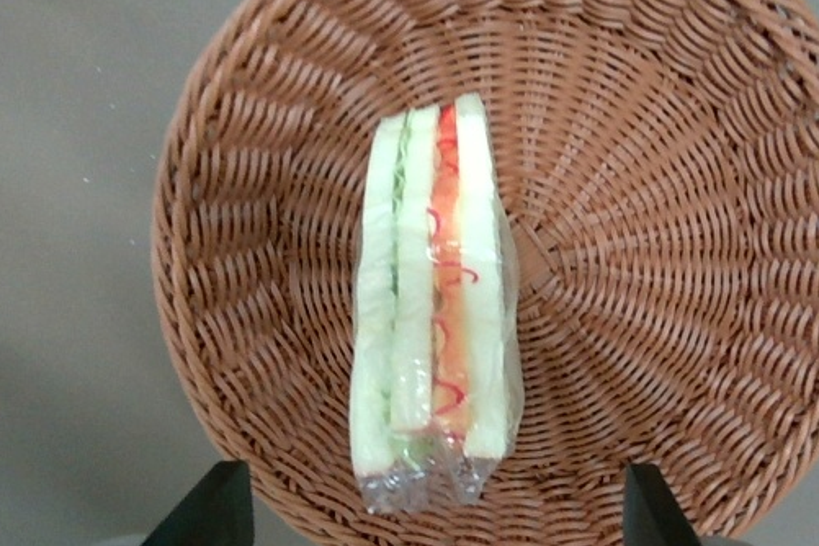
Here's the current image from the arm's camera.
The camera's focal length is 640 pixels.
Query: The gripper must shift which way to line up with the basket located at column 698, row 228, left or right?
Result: The side of the gripper that the basket is on is the right.
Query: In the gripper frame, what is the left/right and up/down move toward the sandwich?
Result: Before approaching the sandwich, the arm must first move 0.6 centimetres to the left and 3.3 centimetres up.
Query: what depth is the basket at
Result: The basket lies at roughly 28.0 centimetres from the camera.
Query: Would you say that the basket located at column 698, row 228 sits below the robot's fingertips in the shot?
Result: No.
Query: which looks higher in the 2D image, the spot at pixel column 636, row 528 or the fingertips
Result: The fingertips are higher in the 2D image.
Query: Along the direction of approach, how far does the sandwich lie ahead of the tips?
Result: For the fingertips to be even with the sandwich, the arm must advance 5.1 centimetres.
